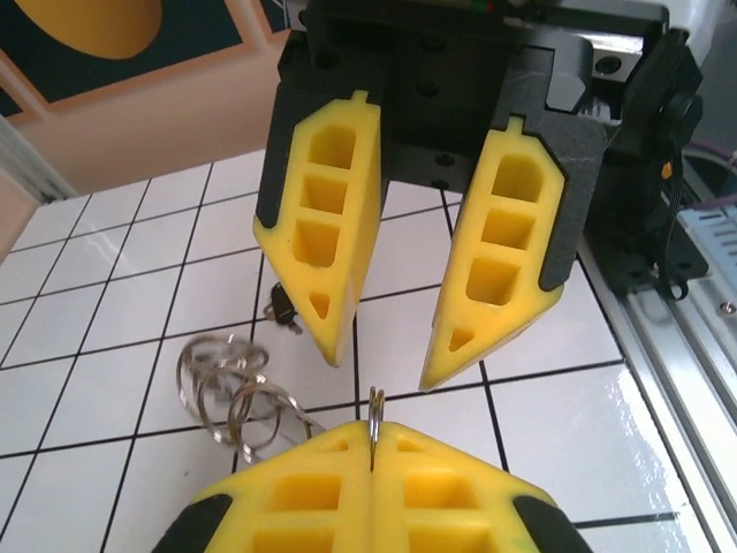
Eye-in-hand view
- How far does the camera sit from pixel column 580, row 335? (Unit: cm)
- 34.4 cm.
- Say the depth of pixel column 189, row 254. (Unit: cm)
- 52.6 cm.
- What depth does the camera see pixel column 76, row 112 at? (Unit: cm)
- 66.4 cm.
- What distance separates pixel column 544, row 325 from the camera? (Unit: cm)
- 35.7 cm.
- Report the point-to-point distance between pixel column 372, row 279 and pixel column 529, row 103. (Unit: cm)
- 33.1 cm.
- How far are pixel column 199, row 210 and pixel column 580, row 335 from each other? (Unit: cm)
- 45.9 cm.
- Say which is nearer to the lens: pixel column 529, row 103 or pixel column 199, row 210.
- Pixel column 529, row 103.
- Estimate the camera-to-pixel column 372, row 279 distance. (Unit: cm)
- 43.2 cm.
